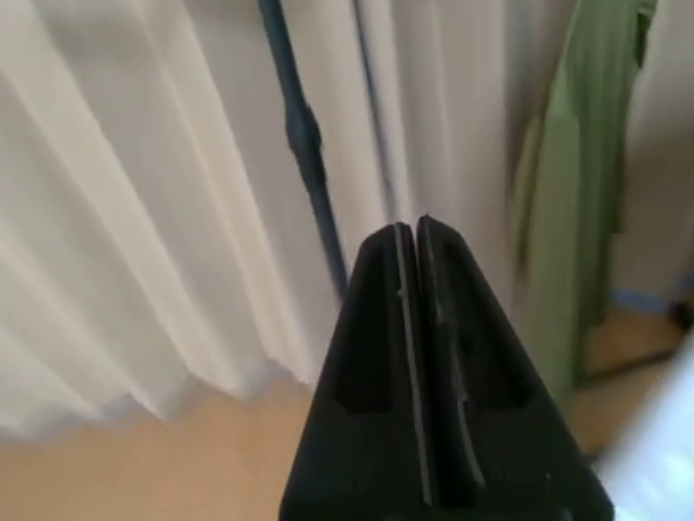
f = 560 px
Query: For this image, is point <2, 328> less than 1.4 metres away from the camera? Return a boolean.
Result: True
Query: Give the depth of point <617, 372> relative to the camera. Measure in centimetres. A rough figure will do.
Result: ~118 centimetres
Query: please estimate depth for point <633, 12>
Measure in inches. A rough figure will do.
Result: ~30 inches
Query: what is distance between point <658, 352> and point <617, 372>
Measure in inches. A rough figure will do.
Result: ~4 inches
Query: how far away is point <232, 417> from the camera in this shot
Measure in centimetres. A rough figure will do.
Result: ~129 centimetres
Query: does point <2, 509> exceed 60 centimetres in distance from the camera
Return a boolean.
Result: True
